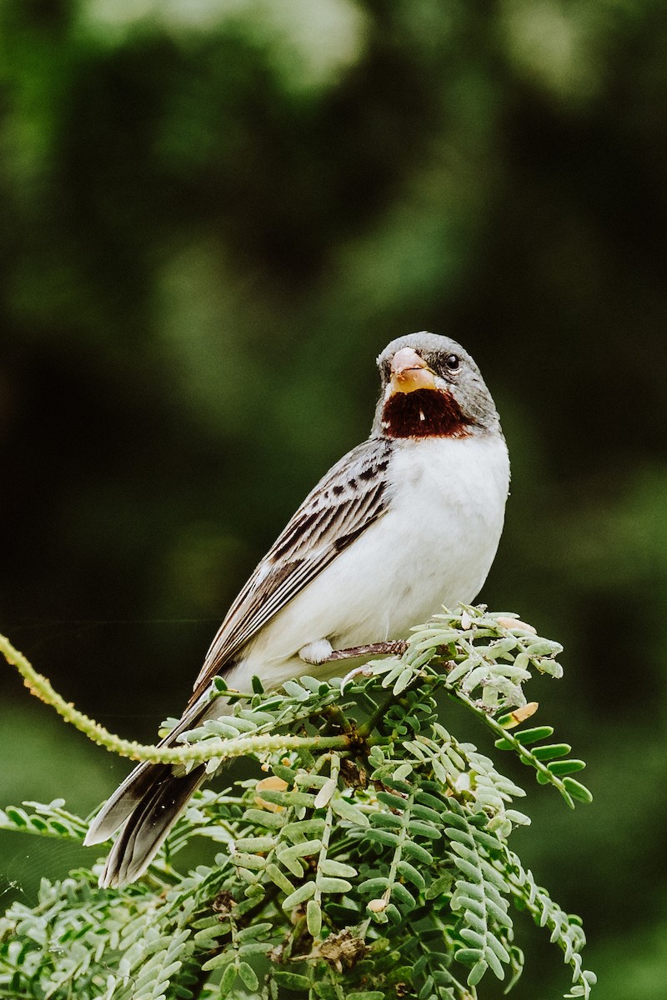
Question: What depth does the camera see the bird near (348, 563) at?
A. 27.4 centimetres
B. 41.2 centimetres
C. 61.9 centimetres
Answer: A

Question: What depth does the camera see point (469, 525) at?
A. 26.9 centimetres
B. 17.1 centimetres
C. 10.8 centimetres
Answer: A

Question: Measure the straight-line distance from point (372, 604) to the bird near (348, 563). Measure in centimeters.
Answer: 1.0 centimetres

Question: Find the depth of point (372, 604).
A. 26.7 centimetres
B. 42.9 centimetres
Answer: A

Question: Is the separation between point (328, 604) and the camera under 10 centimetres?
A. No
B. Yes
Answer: A

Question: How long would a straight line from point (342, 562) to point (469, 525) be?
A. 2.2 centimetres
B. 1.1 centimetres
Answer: A

